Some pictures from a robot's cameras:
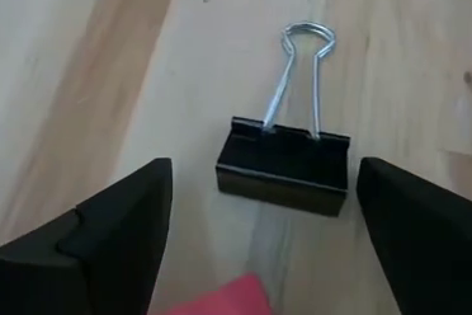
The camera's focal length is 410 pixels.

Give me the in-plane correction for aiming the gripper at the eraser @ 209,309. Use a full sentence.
The end effector points straight at the eraser @ 209,309 after shifting 1.5 cm left and 2.5 cm down.
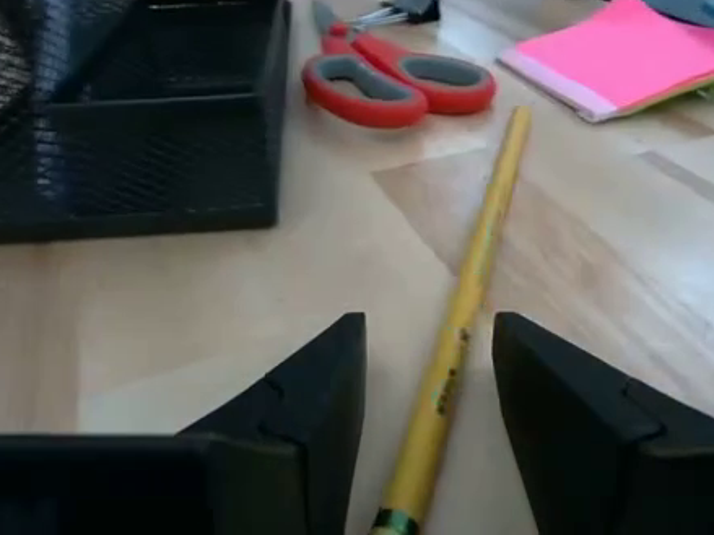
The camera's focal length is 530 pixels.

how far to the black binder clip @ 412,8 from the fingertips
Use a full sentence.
Measured at the fingertips, my distance to the black binder clip @ 412,8 is 28.0 cm.
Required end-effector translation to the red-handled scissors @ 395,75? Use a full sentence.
The arm brings its fingertips to the red-handled scissors @ 395,75 by translating the gripper 0.6 cm left, 4.7 cm up and 14.7 cm forward.
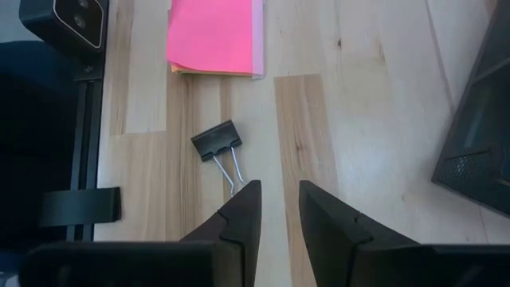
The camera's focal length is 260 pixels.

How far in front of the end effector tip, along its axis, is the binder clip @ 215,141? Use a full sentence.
To be level with the binder clip @ 215,141, the gripper must still advance 8.3 cm.
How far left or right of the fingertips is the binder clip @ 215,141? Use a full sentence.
The left/right displacement of the binder clip @ 215,141 relative to the tool tip is 4.1 cm left.
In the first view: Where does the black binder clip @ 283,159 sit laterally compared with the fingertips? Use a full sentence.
Laterally, the black binder clip @ 283,159 lies away from the gripper tips by 0.4 cm right.
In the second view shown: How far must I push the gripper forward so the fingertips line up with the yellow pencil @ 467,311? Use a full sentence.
Along where the gripper points, the separation between its tips and the yellow pencil @ 467,311 is 1.8 cm.
